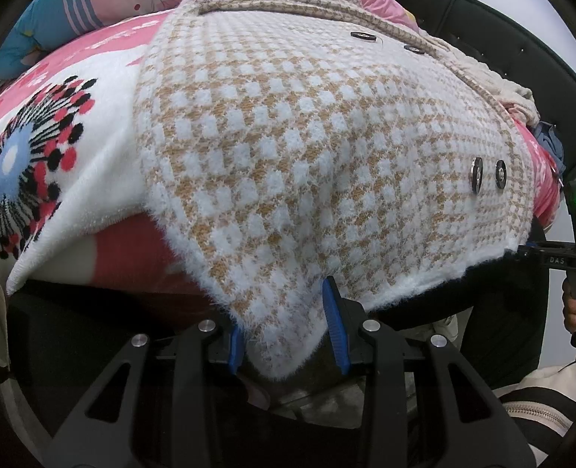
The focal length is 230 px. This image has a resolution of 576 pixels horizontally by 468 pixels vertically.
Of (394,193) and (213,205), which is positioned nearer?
(213,205)

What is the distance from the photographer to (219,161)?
0.258ft

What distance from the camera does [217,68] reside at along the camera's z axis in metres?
0.077

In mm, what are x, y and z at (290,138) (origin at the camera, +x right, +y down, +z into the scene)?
(1, -37, 82)

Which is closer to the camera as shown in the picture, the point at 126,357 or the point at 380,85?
the point at 126,357

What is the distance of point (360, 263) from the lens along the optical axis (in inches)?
4.39

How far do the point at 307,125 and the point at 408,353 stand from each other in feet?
0.303

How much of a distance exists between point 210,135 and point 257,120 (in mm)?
18

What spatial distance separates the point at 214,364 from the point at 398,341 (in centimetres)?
6.3

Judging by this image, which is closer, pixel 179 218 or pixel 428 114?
pixel 179 218

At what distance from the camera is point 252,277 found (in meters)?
0.087

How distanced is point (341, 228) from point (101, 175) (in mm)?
107

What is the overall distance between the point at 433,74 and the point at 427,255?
15.2 centimetres

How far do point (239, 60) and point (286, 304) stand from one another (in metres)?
0.112

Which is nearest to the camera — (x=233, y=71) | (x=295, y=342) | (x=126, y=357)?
(x=126, y=357)

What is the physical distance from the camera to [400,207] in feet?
0.358

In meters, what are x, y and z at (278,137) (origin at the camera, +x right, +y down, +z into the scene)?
(-0.004, -0.036, 0.081)

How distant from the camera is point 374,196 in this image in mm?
103

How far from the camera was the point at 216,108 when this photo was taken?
2.89 inches

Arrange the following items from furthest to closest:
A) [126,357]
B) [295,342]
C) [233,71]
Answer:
[295,342] → [233,71] → [126,357]

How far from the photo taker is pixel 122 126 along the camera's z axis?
2.63 inches

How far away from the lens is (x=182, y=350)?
0.065 m

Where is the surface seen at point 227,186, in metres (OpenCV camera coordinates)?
(-0.022, -0.017, 0.081)
